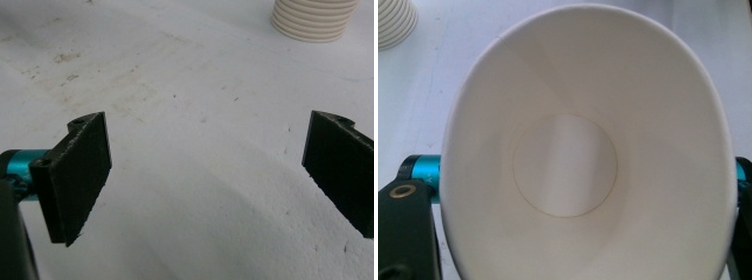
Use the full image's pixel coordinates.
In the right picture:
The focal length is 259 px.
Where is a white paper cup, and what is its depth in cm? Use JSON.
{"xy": [587, 151], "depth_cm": 12.4}
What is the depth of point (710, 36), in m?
0.247
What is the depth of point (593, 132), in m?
0.125
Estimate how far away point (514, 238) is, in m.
0.092
